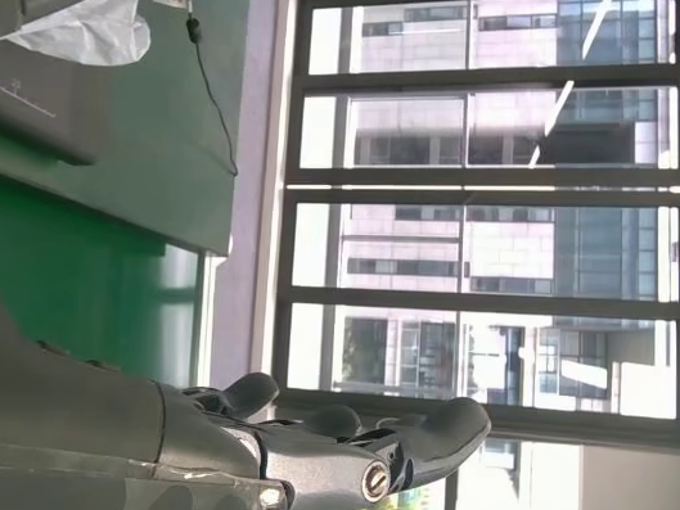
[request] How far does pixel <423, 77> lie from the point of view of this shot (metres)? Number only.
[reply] 2.977
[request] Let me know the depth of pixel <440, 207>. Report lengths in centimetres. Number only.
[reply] 280.4
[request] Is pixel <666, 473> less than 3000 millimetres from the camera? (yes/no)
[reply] yes
